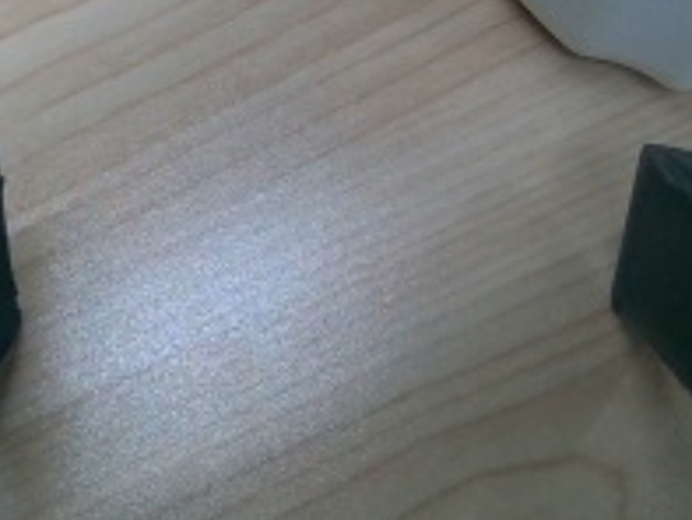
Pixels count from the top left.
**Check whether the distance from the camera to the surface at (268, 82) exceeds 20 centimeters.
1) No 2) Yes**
1

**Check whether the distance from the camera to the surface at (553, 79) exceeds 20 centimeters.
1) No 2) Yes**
1

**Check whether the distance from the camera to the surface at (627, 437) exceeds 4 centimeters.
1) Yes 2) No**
1

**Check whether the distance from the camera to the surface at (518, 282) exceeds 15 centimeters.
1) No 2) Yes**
1

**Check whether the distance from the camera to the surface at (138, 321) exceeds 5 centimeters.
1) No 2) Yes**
2

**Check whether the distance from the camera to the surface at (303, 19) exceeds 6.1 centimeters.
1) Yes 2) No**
1

